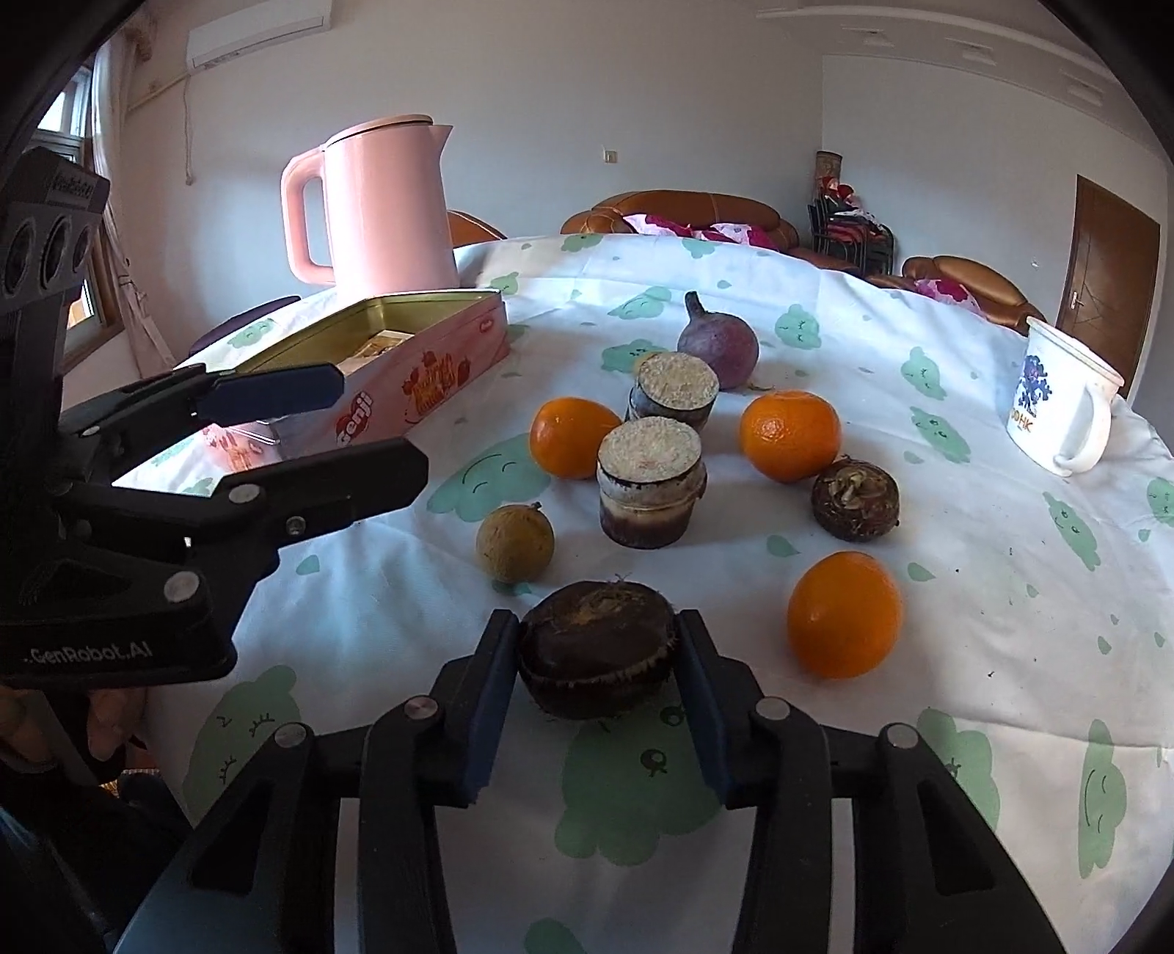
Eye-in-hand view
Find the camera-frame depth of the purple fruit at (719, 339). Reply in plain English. Estimated at 23.8 centimetres.
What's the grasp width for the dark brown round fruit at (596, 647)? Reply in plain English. Approximately 3.8 centimetres.
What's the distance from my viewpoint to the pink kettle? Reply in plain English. I'd estimate 35.6 centimetres.
